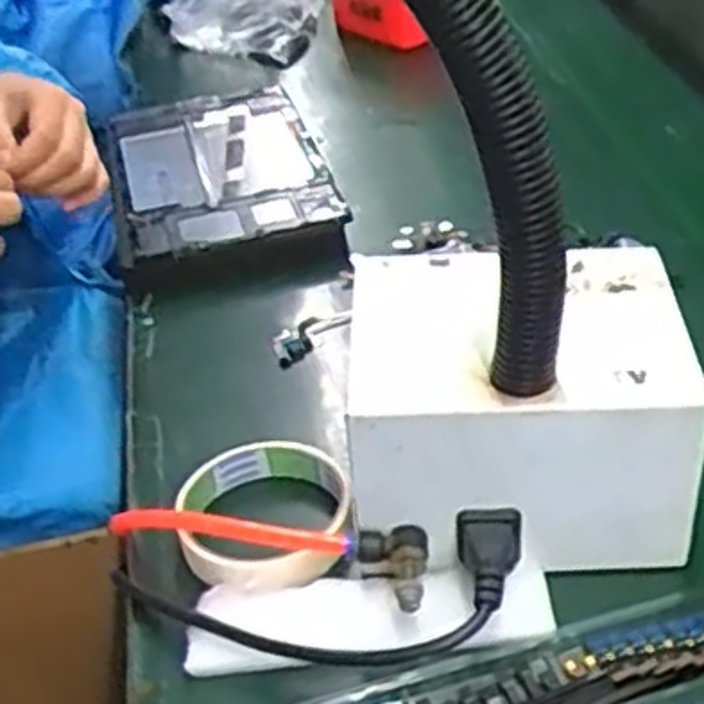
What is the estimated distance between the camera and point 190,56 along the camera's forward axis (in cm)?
106.2

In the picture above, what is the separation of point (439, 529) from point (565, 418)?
0.083 m

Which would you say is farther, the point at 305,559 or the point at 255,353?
the point at 255,353

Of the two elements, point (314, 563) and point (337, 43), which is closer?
point (314, 563)

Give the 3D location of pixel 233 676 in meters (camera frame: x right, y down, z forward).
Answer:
(-0.051, 0.140, 0.466)

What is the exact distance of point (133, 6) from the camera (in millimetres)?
1040

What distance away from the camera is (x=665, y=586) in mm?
490

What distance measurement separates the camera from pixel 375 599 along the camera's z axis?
49.5cm

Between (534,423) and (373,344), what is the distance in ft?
0.290

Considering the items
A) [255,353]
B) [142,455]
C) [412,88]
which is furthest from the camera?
[412,88]

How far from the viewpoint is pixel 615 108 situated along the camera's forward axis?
1044mm

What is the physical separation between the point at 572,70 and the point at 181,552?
706 mm

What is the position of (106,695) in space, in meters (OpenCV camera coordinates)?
(-0.201, 0.283, 0.893)

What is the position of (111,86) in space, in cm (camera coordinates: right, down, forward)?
(-23.1, -25.7, 103.3)

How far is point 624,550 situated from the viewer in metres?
0.493

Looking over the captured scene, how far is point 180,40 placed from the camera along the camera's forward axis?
3.475 ft

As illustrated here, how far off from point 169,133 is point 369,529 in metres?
0.474

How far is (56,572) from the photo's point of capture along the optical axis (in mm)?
864

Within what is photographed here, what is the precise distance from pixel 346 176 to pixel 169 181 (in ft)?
0.451

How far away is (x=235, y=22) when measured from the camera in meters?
1.046

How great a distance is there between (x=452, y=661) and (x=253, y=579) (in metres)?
0.099

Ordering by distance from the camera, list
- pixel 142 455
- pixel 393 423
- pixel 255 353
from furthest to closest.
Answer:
pixel 255 353, pixel 142 455, pixel 393 423

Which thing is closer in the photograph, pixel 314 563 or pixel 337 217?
pixel 314 563
